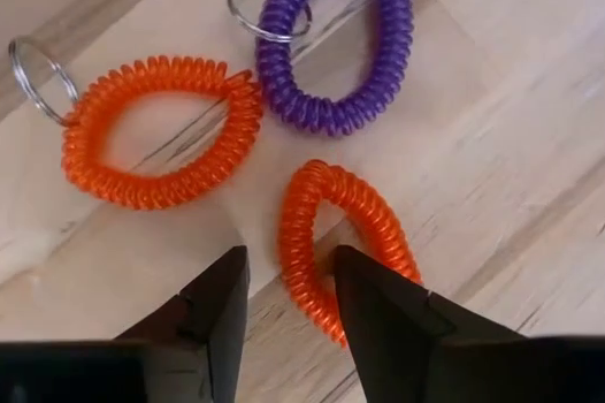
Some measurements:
**Asked which side of the orange spring keychain at 186,74 the purple spring keychain at 316,114 is on, which answer would be the truth, right or left?
A) left
B) right**
B)

**If you read the photo like a line of Hebrew text, does the orange spring keychain at 186,74 come before or after the middle?
A) before
B) after**
B)

